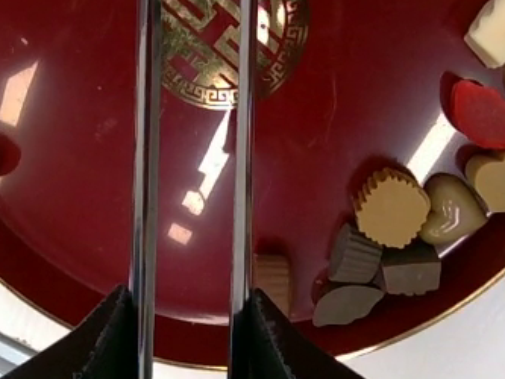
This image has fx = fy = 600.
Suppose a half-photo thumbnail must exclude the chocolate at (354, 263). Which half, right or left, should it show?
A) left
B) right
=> A
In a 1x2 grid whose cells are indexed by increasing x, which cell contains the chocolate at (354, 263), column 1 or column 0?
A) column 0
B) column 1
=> B
